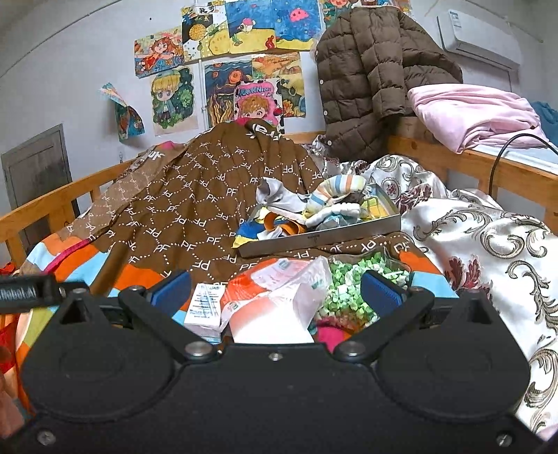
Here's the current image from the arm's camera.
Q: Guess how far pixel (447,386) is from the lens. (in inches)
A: About 1.6in
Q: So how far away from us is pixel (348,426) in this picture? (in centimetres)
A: About 3.8cm
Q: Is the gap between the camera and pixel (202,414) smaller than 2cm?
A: No
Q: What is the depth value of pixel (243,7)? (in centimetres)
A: About 105.8cm
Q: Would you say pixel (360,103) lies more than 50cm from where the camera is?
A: Yes
